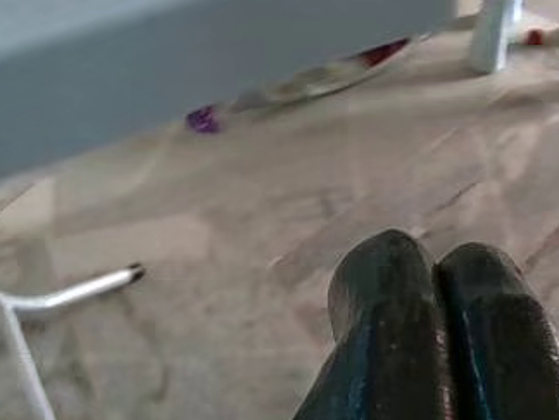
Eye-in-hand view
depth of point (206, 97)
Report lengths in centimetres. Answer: I'd say 27 cm.
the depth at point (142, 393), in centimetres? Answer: Estimated at 101 cm.
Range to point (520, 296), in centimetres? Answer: The camera is 7 cm from point (520, 296).
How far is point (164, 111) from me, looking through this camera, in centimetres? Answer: Point (164, 111) sits about 26 cm away.
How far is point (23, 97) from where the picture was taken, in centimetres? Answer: 24 cm or so.
